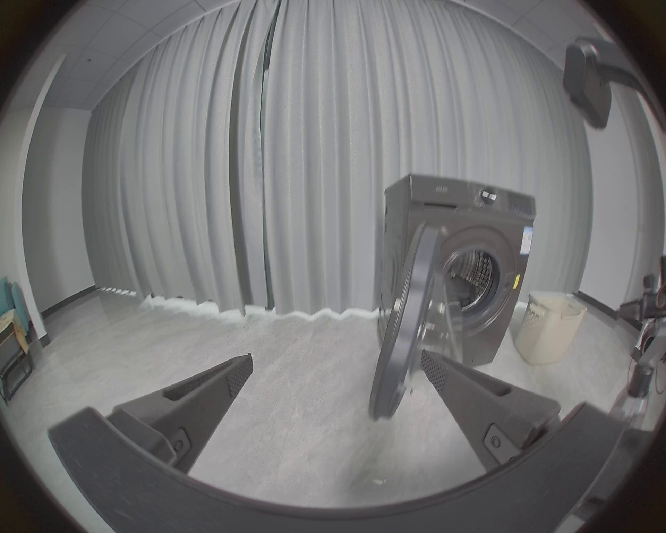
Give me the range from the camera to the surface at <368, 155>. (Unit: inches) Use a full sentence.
Seen from the camera, the surface at <368, 155> lies at a depth of 37.9 inches.
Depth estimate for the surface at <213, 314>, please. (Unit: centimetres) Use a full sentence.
The distance from the camera to the surface at <213, 314> is 126.8 centimetres.
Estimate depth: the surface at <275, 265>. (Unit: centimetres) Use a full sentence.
In camera coordinates, the surface at <275, 265> has a depth of 117.9 centimetres.
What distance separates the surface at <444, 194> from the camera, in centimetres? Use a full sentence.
The surface at <444, 194> sits 49.8 centimetres from the camera.
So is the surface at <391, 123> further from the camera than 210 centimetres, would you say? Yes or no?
no
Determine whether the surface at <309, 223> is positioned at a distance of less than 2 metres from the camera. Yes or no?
yes
